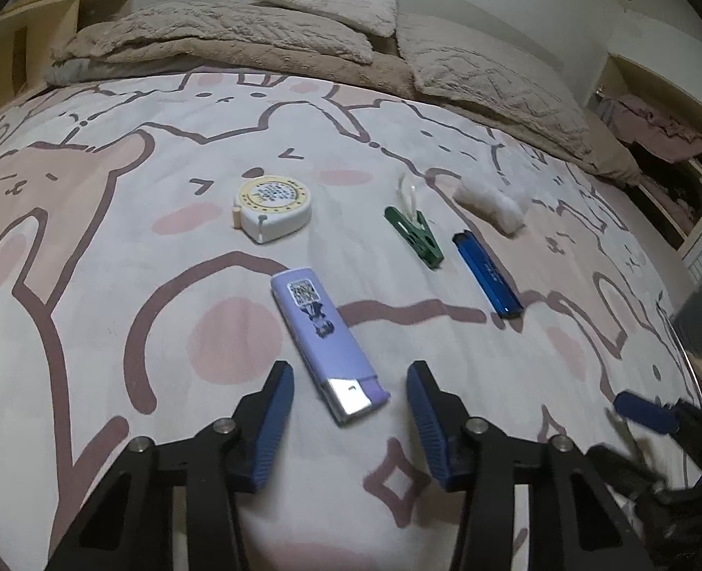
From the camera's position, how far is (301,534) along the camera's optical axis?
7.7 cm

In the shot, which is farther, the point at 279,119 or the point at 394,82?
the point at 394,82

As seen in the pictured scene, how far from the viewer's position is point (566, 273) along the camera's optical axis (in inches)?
9.85

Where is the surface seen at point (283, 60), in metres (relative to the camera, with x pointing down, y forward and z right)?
(-0.465, 0.476, -0.137)

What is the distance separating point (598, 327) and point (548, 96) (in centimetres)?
81.7

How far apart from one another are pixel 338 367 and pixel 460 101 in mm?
719

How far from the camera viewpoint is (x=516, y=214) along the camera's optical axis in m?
0.25

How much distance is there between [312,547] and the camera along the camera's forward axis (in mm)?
75

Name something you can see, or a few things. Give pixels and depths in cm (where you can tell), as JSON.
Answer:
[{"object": "purple lighter", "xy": [324, 336], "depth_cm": 12.6}, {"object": "open niche", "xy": [661, 135]}]

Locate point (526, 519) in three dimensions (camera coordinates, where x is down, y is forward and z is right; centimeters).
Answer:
(10.9, 8.9, 8.3)

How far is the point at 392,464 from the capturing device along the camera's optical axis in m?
0.10

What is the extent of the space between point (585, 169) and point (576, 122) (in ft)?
0.51

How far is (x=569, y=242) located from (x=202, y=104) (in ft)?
1.68

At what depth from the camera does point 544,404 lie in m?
0.14

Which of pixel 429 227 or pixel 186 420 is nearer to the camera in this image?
pixel 186 420

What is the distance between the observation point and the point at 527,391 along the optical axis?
0.462 feet

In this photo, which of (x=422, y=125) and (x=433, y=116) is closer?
(x=422, y=125)

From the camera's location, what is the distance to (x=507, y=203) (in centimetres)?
24.9
